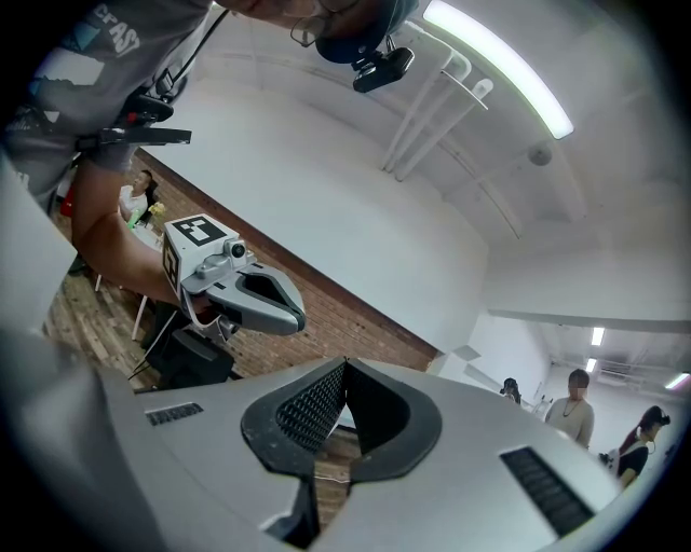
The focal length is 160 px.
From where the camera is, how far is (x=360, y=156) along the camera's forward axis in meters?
1.646

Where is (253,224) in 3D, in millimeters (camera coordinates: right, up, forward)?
(-837, 484, 1305)

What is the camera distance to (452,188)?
1747 millimetres

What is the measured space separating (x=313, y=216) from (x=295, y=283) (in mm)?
647

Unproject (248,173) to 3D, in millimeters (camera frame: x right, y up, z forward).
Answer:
(-982, 1063, 1325)

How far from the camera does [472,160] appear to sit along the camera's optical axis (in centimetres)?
130.4

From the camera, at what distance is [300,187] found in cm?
144.6

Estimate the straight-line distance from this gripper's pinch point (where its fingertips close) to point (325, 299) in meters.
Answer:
1.454

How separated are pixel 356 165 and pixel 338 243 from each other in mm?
979

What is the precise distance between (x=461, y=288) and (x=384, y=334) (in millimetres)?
1191

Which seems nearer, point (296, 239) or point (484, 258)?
point (296, 239)

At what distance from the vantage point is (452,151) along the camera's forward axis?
53.28 inches

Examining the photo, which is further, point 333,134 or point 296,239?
point 333,134

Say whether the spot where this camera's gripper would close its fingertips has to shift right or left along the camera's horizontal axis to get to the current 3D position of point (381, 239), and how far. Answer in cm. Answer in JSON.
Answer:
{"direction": "right", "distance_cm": 35.8}

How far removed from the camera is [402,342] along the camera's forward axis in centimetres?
173.4

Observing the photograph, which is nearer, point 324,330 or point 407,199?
point 324,330

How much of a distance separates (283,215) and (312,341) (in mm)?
1207

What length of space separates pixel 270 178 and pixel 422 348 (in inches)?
99.81

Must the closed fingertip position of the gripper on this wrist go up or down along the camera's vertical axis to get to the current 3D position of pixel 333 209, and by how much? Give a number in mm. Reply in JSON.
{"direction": "up", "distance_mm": 723}

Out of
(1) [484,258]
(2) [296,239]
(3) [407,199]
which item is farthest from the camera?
(1) [484,258]

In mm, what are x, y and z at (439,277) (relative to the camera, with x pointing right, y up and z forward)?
(1094, 14, 1771)

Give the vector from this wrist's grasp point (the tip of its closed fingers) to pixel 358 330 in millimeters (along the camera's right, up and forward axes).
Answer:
(129, -471, 1502)

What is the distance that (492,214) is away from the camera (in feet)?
5.477

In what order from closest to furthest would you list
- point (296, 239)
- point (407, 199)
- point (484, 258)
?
point (296, 239) → point (407, 199) → point (484, 258)

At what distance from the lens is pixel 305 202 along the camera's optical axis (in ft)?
4.733

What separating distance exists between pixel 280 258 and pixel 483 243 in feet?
9.393

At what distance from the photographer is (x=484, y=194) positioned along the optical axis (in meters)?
1.539
